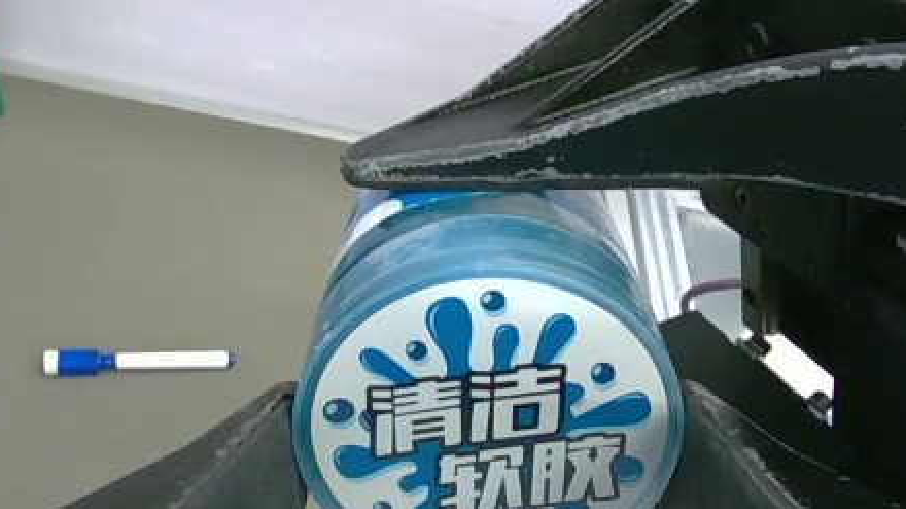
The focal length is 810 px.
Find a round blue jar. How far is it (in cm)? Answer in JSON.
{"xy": [484, 423], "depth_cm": 13.1}
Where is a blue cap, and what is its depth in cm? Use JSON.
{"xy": [79, 363], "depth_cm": 48.9}
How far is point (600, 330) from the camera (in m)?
0.124
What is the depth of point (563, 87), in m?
0.159
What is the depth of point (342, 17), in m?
0.635
